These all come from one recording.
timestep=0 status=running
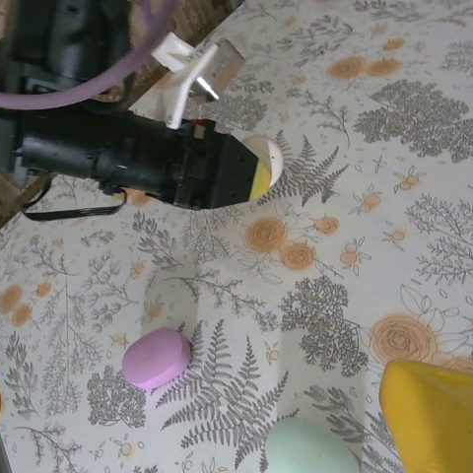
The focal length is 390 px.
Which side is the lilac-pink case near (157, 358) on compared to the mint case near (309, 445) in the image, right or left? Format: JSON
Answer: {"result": "left"}
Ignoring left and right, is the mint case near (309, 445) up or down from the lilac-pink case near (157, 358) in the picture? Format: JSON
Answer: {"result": "down"}
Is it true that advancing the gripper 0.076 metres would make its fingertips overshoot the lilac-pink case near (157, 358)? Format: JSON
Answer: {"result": false}
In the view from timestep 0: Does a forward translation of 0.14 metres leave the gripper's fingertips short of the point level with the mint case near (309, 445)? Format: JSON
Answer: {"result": false}
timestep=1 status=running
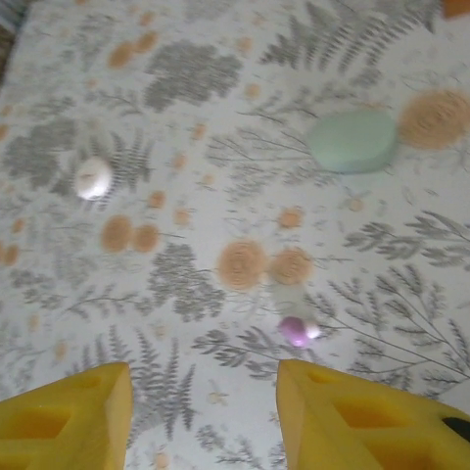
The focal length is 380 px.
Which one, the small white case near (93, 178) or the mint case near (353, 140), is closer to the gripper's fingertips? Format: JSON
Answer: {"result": "mint case"}
